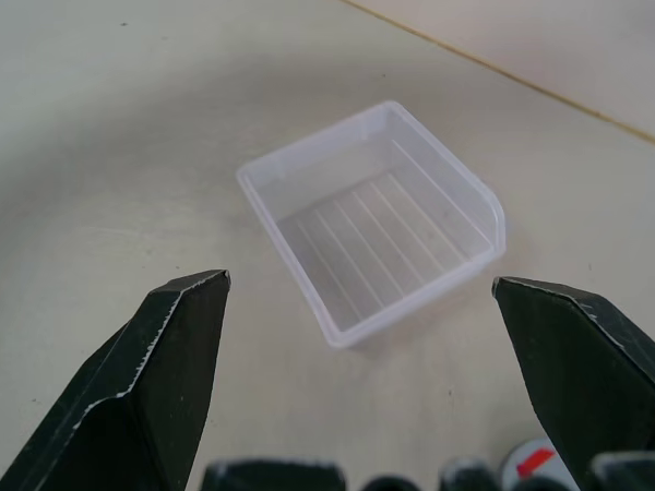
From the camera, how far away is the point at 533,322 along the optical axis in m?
0.087

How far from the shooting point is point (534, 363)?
0.087 m

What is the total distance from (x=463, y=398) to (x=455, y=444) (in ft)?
0.066

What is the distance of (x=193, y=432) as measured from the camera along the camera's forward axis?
77 millimetres

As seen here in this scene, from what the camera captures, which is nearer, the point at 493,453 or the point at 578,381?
the point at 578,381

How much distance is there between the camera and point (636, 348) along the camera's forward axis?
0.210ft

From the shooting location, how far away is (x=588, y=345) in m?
0.070

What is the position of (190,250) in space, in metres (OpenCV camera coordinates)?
(-0.082, 0.003, 0.258)

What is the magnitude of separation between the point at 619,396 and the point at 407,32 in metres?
0.353

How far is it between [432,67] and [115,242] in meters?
0.258

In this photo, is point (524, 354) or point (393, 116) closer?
point (524, 354)

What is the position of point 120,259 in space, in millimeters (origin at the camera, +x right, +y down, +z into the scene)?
(-125, 8, 260)

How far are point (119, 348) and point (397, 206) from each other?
0.213 metres

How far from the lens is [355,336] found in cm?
21.5

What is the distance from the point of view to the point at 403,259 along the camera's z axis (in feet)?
0.787

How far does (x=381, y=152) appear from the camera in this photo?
26.9cm

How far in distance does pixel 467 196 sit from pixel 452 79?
12.9cm

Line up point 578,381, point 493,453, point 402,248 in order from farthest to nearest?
point 402,248, point 493,453, point 578,381

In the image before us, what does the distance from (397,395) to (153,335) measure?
158 mm

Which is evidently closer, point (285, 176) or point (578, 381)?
point (578, 381)

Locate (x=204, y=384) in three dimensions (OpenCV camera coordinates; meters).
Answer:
(-0.024, 0.027, 0.084)

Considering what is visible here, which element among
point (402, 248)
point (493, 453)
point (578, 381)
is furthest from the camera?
point (402, 248)

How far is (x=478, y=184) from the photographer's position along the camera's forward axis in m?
0.225
